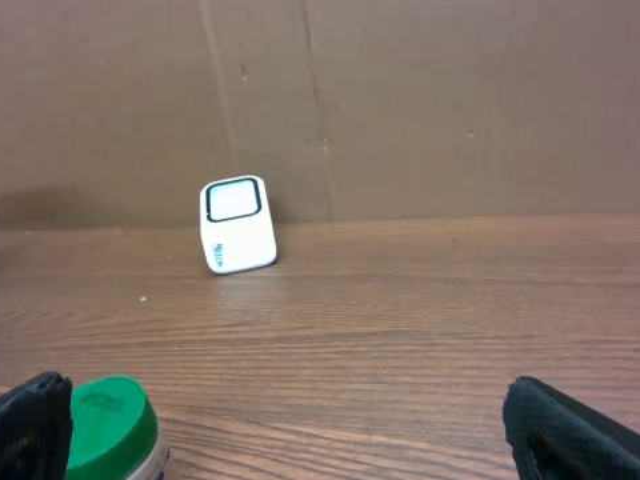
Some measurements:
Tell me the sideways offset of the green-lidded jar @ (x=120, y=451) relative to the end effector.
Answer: Estimate: 93 millimeters to the left.
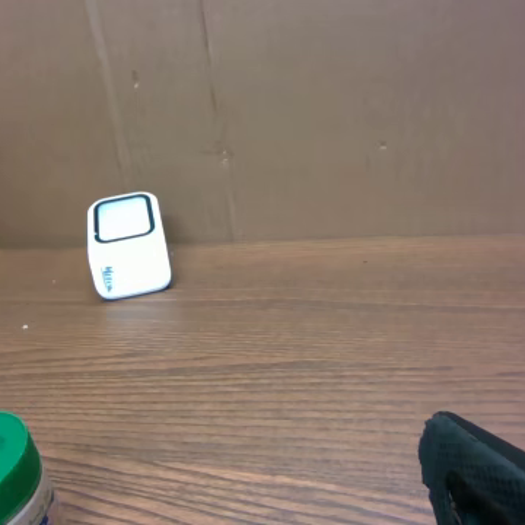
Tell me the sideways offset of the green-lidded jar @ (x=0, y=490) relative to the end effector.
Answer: Estimate: 93 millimeters to the left.
